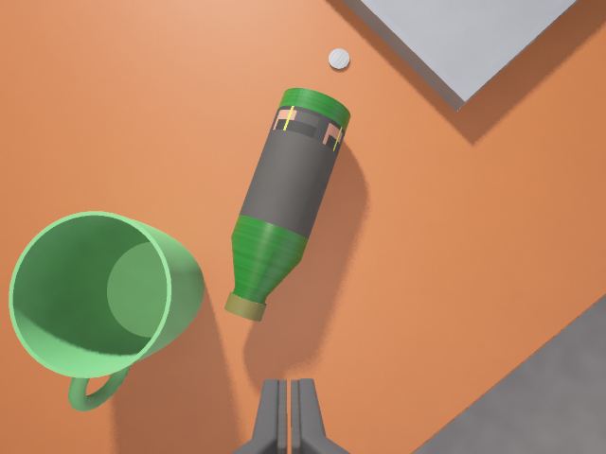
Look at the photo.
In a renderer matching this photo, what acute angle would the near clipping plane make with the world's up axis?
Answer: 83 deg
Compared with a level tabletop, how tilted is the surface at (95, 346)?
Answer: 86 deg
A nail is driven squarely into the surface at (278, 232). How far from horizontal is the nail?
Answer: 73 deg
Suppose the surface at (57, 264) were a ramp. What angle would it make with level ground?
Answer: 88 deg
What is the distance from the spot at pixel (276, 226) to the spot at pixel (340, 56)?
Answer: 18 cm
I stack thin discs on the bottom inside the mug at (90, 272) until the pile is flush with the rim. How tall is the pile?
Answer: 10 cm
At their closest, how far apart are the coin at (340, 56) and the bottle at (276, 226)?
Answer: 5 cm
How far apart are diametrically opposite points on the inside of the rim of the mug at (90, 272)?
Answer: 9 cm
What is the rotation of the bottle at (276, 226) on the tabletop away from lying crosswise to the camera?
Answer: 71 deg
